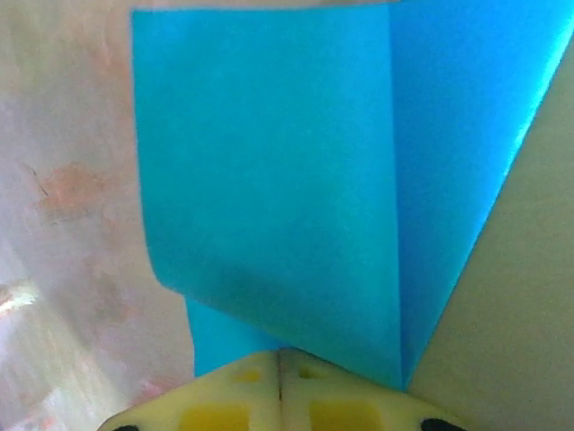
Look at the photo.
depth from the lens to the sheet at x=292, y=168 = 75 millimetres
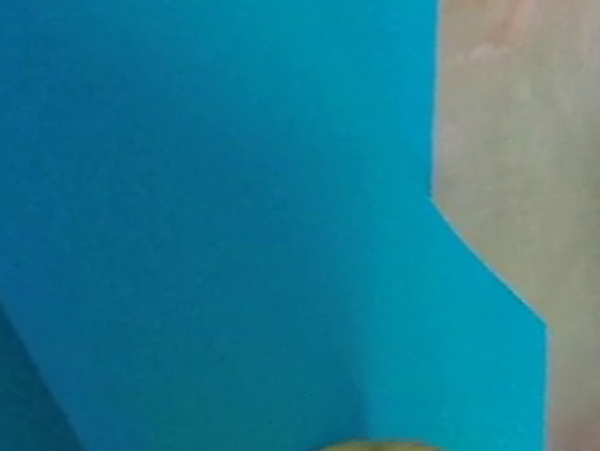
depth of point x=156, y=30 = 71 millimetres
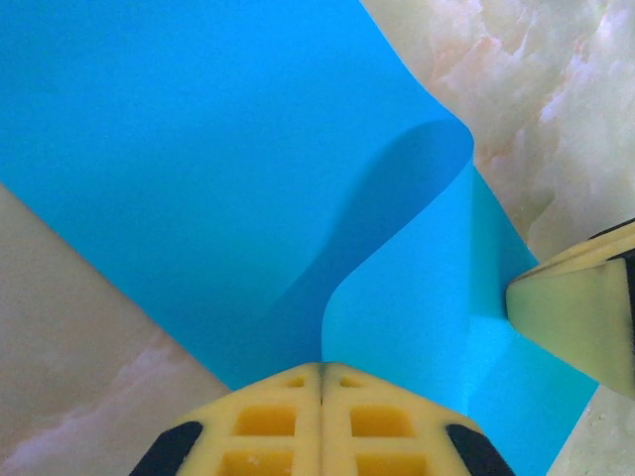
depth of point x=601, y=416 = 151 millimetres
